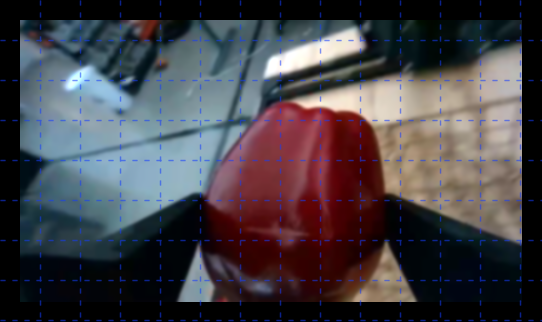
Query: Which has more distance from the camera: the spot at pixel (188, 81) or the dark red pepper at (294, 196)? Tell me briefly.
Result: The spot at pixel (188, 81).
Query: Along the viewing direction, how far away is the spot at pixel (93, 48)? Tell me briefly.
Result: Roughly 10.3 ft from the viewpoint.
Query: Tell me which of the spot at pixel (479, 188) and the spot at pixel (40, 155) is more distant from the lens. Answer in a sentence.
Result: That's the spot at pixel (40, 155).
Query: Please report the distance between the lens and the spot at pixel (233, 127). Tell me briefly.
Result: Maybe 6.8 ft.
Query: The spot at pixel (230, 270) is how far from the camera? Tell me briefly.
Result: Depth: 0.3 ft.
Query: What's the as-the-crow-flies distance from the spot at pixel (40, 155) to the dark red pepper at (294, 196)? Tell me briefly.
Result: Estimated: 17.1 ft.
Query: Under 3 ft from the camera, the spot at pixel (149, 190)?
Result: no
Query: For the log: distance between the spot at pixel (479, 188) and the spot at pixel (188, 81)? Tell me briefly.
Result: Just about 9.8 ft.
